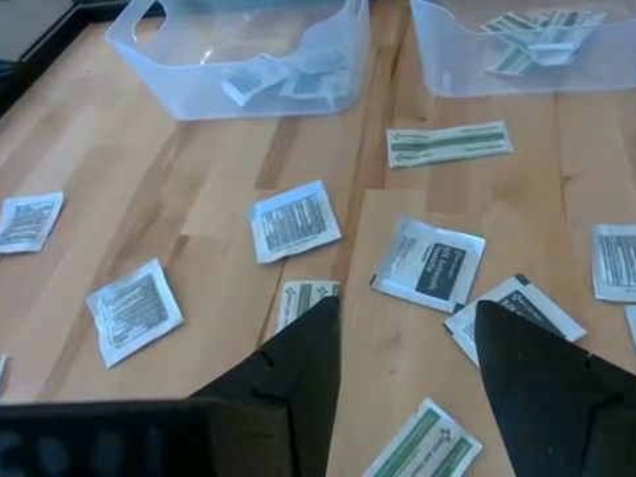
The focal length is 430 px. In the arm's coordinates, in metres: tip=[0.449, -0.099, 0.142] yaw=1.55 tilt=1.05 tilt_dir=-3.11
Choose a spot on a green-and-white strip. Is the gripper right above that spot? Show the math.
Green-and-white strip: at (432, 449)
Spot straight below the gripper: (421, 449)
Offset right in the image ≈ 0.005 m
Offset up in the image ≈ 0.000 m
Image right, in the arm's axes = (cos(yaw), sin(yaw)) = (cos(1.55), sin(1.55)) = (0.021, 1.000)
Image up, in the arm's axes = (-sin(yaw), cos(yaw)) = (-1.000, 0.021)
Move = offset right * image right + offset up * image up = 0.005 * (0.021, 1.000) + 0.000 * (-1.000, 0.021) = (0.000, 0.005) m
Target = tip + move = (0.449, -0.099) + (0.000, 0.005) = (0.449, -0.094) m
Length of the move = sqrt(0.000^2 + 0.005^2) = 0.005 m
Lined up (within 0.02 m)? 0.005 < 0.02, so yes
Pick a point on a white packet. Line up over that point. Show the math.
White packet: at (133, 306)
Spot straight below the gripper: (421, 449)
Offset right in the image ≈ -0.179 m
Offset up in the image ≈ 0.090 m
Image right, in the arm's axes = (cos(yaw), sin(yaw)) = (cos(1.55), sin(1.55)) = (0.021, 1.000)
Image up, in the arm's axes = (-sin(yaw), cos(yaw)) = (-1.000, 0.021)
Move = offset right * image right + offset up * image up = -0.179 * (0.021, 1.000) + 0.090 * (-1.000, 0.021) = (-0.094, -0.177) m
Target = tip + move = (0.449, -0.099) + (-0.094, -0.177) = (0.355, -0.276) m
Length of the move = sqrt((-0.094)^2 + (-0.177)^2) = 0.200 m
Lined up to begin with (within 0.02 m)? 0.200 >= 0.02, so no
